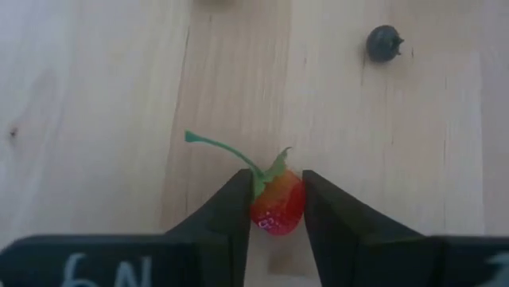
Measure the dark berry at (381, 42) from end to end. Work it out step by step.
Actual span ≈ 1.5 cm
Edge pixels: (374, 29), (392, 59)
Span in the image = √((392 − 374)² + (59 − 29)²) = 35 px
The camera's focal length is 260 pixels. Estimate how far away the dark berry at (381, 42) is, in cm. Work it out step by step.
Depth = focal length × actual span ÷ span in the image = 260 × 1.5 ÷ 35 = 11.1 cm
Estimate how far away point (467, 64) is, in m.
0.120
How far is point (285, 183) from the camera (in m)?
0.096
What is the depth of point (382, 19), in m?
0.120
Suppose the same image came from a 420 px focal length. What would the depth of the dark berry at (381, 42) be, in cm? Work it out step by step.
Depth = focal length × actual span ÷ span in the image = 420 × 1.5 ÷ 35 = 18.0 cm
